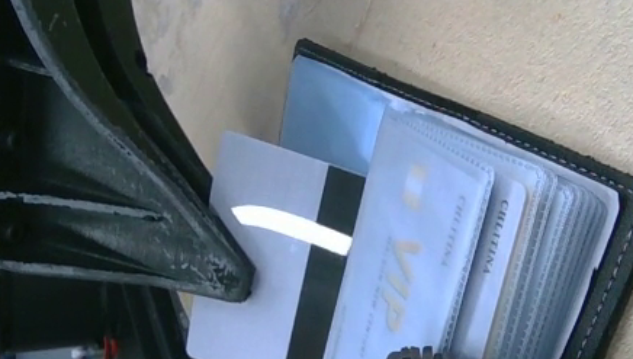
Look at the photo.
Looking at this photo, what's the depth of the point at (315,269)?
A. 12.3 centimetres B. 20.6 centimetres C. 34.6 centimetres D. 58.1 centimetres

B

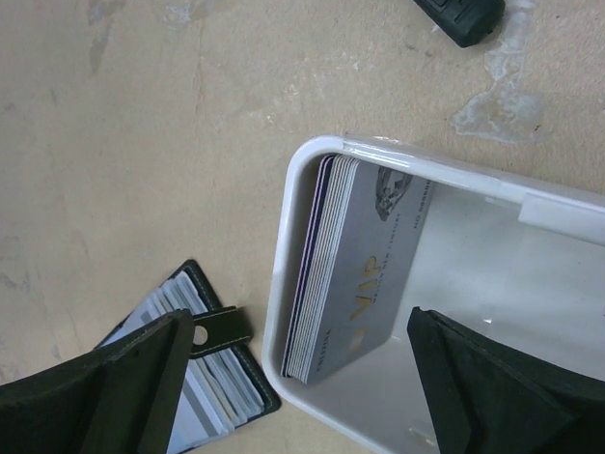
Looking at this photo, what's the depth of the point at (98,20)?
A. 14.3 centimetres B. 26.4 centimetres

B

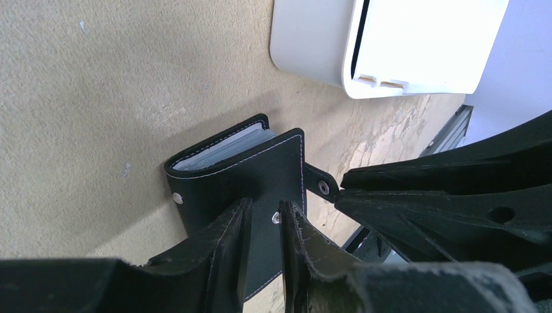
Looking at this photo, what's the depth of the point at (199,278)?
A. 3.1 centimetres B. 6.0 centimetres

B

